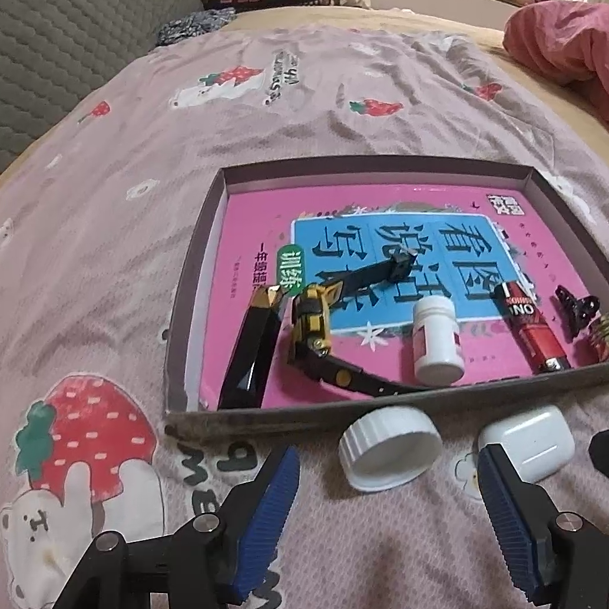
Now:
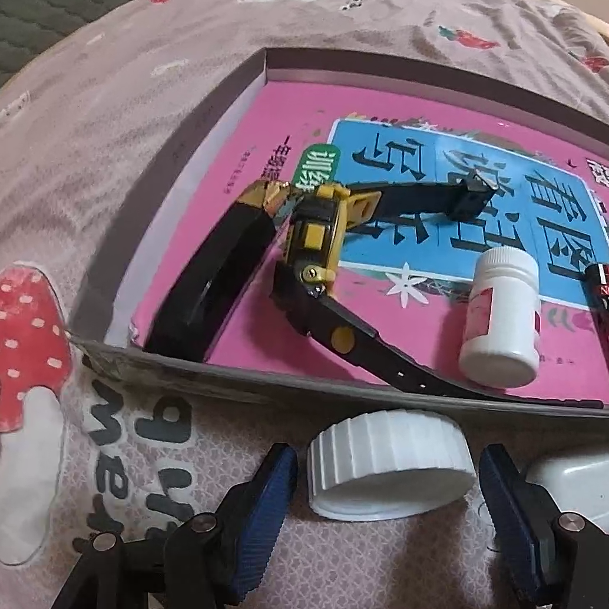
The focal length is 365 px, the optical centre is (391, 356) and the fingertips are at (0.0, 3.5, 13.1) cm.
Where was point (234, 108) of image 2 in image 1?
[214, 227]
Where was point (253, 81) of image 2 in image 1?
[220, 199]
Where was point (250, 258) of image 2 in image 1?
[270, 341]
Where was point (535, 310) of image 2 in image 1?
[454, 332]
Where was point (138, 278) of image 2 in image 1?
[192, 369]
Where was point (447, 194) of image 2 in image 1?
[385, 267]
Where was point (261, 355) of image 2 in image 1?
[291, 399]
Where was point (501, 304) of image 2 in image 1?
[431, 334]
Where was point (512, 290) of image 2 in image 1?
[436, 323]
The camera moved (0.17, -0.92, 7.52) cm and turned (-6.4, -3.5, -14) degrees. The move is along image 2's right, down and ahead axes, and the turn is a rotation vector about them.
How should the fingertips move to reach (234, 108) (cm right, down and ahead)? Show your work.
In image 1: (214, 227)
Lens distortion: too large to triangulate
Estimated depth: about 16.2 cm
Right of the camera: about -9.2 cm
Down from the camera: about -14.5 cm
From the fingertips = (right, down, depth) - fingertips = (-9.2, -14.5, 16.2) - (0.0, 3.5, 13.1) = (-9.2, -18.0, 3.1) cm
Would closing now pinch that exact spot? no
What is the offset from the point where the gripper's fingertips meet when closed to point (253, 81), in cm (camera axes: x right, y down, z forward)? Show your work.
In image 1: (220, 199)
Lens distortion: too large to triangulate
Estimated depth: about 17.4 cm
Right of the camera: about -9.0 cm
Down from the camera: about -17.9 cm
From the fingertips = (right, down, depth) - fingertips = (-9.0, -17.9, 17.4) - (0.0, 3.5, 13.1) = (-9.0, -21.4, 4.3) cm
Would closing now pinch that exact spot? no
